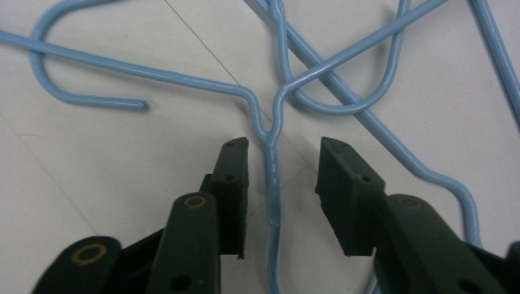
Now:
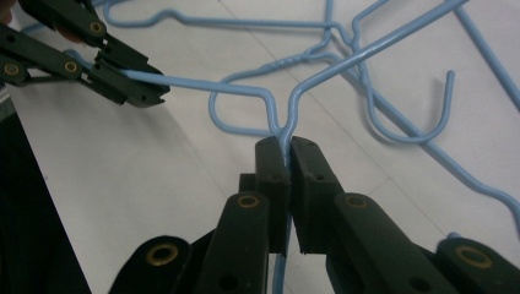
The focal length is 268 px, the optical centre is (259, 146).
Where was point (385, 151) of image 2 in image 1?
[305, 125]
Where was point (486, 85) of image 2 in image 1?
[454, 17]
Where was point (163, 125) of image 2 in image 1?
out of view
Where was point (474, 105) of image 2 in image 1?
[434, 51]
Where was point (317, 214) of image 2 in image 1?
on the gripper
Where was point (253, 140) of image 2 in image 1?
[110, 113]
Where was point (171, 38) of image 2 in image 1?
out of view
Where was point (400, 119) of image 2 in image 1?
[329, 75]
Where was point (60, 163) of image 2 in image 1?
out of view
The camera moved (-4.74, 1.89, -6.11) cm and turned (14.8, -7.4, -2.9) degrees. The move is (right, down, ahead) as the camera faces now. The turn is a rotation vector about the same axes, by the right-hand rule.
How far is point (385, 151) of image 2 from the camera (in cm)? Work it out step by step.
Same point in image 1: (305, 125)
Lens distortion: small
With the camera's turn undone = (305, 125) rotated by (-14.8, 7.4, 2.9) degrees = (342, 199)
Shift in y = 199 - 151 = 48 px
Pixels from centre = 199 - 146 = 53 px
Depth = (focal length * move down - pixels from centre * move ahead) / shift = (268 * 1.89 - 53 * (-6.11)) / 48 = (506.52 - (-323.83)) / 48 = 830.35 / 48 = 17.3 cm
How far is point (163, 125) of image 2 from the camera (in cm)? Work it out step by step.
Same point in image 1: out of view, so can't triangulate
Depth by eye: about 20.4 cm
